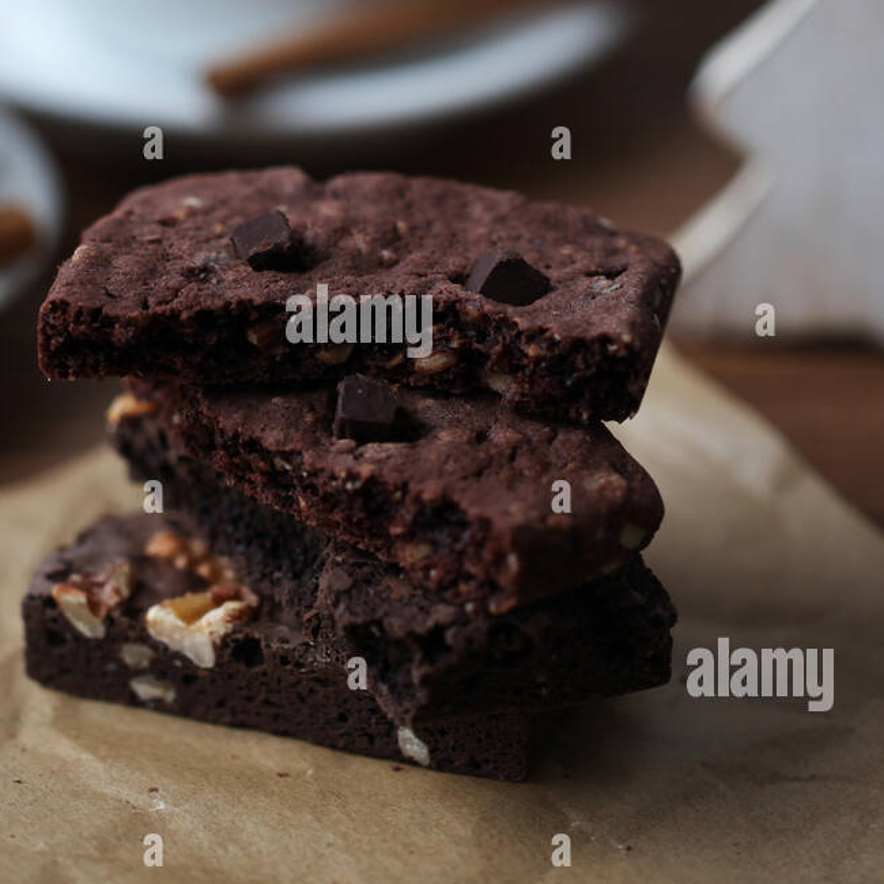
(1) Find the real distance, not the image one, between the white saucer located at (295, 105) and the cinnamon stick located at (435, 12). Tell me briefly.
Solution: 1.5 inches
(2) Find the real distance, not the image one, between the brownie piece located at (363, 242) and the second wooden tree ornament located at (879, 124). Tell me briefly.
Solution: 4.7 inches
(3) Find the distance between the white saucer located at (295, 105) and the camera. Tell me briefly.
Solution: Maybe 22.3 inches.
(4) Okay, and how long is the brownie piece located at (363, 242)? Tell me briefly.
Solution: Approximately 3.6 inches.
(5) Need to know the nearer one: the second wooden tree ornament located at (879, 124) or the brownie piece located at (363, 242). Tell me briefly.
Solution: That would be the brownie piece.
